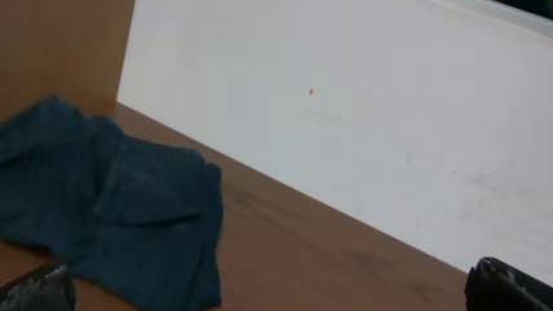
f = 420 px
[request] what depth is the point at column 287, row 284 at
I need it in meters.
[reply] about 0.505 m
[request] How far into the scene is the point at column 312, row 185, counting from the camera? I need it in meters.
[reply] about 0.704 m
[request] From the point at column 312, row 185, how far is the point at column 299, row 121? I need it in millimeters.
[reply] about 109 mm
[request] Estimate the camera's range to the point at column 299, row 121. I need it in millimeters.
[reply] about 679 mm
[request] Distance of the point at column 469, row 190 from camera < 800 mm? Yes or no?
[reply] yes
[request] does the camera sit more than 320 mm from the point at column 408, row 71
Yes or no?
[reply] yes
